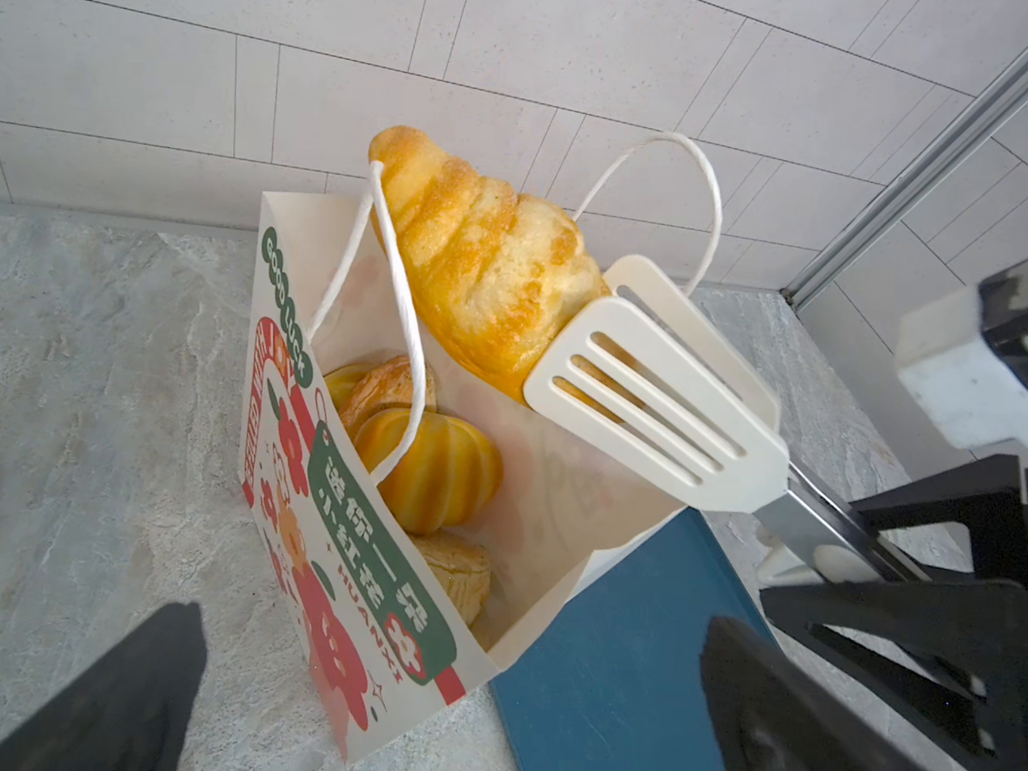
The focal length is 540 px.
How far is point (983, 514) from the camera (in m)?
0.178
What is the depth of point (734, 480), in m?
0.173
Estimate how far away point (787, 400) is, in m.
0.720
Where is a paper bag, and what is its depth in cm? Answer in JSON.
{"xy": [552, 517], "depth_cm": 30.6}
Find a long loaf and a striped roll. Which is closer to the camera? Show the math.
Long loaf: at (478, 256), depth ≈ 15.8 cm
Striped roll: at (435, 467), depth ≈ 31.1 cm
Compare the depths: 15.8 < 31.1
Answer: long loaf
